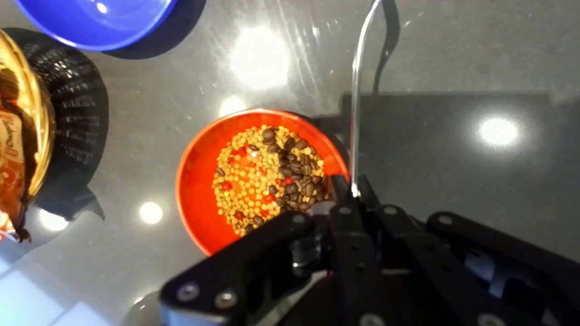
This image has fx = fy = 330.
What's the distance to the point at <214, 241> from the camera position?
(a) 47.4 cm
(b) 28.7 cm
b

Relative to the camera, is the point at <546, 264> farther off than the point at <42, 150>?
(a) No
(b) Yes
a

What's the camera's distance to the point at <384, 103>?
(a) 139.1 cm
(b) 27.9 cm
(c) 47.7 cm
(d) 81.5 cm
b

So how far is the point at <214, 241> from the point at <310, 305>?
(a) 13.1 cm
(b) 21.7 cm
b

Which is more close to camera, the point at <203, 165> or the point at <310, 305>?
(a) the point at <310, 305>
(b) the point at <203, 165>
a

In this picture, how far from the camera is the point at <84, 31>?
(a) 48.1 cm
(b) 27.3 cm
b

